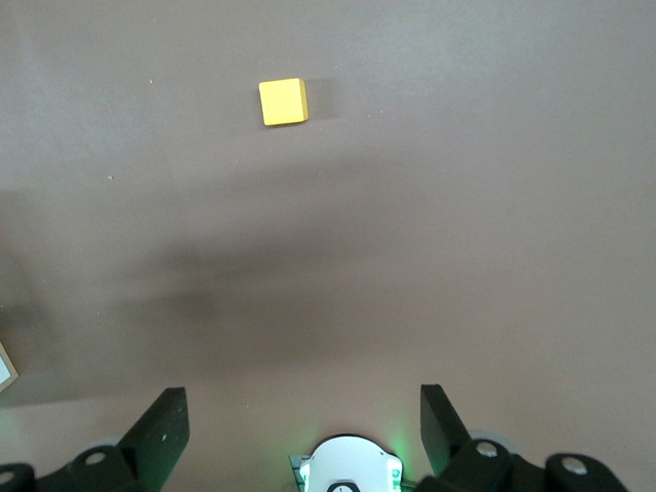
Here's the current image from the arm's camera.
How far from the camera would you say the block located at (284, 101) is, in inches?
19.0
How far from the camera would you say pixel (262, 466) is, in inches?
29.6
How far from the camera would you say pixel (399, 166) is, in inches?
21.4
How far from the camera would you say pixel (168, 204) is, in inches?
23.2
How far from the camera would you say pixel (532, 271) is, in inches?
22.7
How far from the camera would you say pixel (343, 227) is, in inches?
22.8
